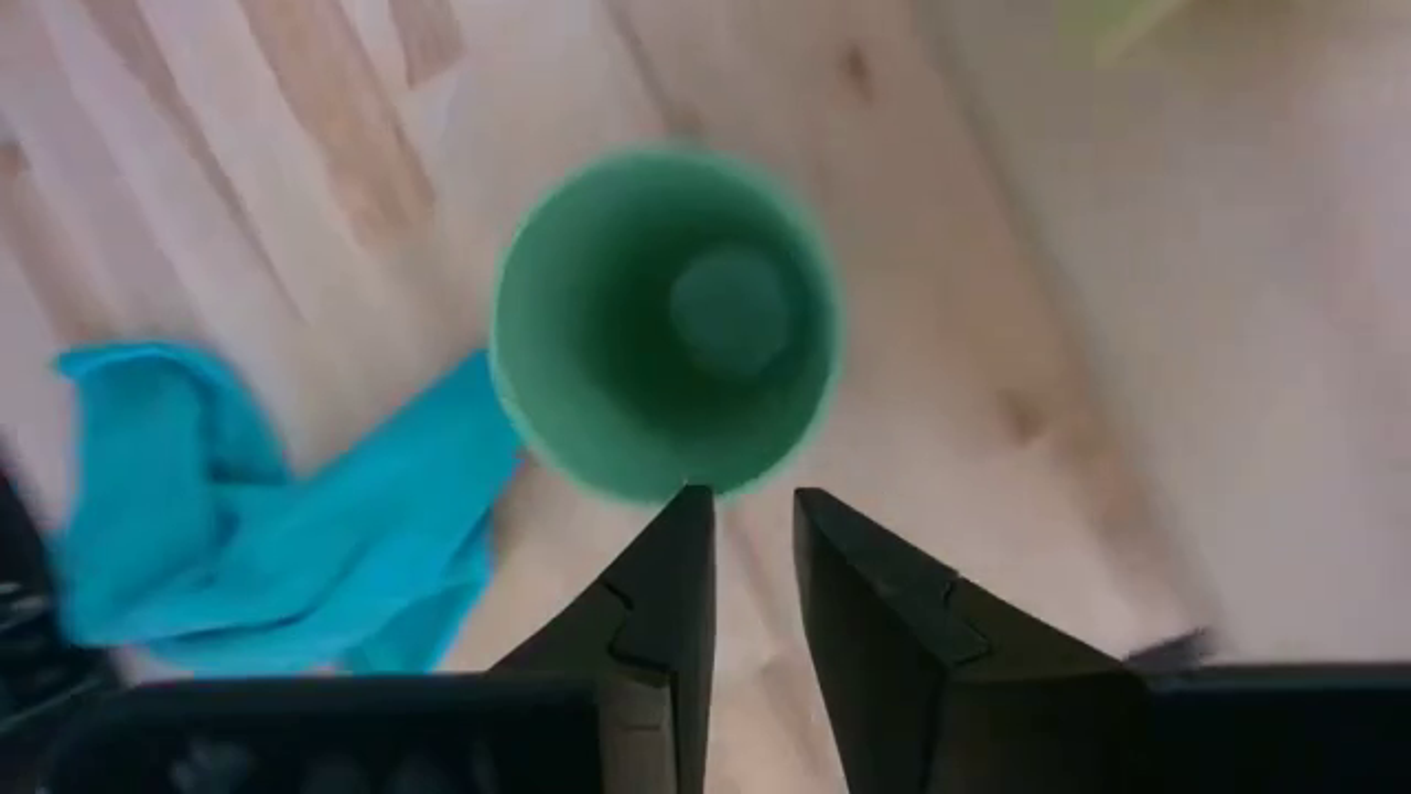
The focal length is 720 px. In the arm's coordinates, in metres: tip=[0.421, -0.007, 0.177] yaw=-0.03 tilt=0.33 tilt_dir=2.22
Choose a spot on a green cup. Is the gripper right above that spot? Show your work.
Green cup: at (664, 325)
Where the gripper would land: (803, 447)
Error right in the picture ≈ -0.065 m
Error up in the picture ≈ 0.028 m
Picture right, in the arm's axes = (cos(yaw), sin(yaw)) = (cos(-0.03), sin(-0.03)) = (1.000, -0.030)
Picture up, in the arm's axes = (-sin(yaw), cos(yaw)) = (0.030, 1.000)
Move = error right · picture right + error up · picture up = -0.065 · (1.000, -0.030) + 0.028 · (0.030, 1.000) = (-0.064, 0.030) m
Goal = tip + move = (0.421, -0.007) + (-0.064, 0.030) = (0.357, 0.023) m
Distance to move = √((-0.064)² + 0.030²) = 0.071 m
Lined up (within 0.02 m)? 0.071 ≥ 0.02, so no
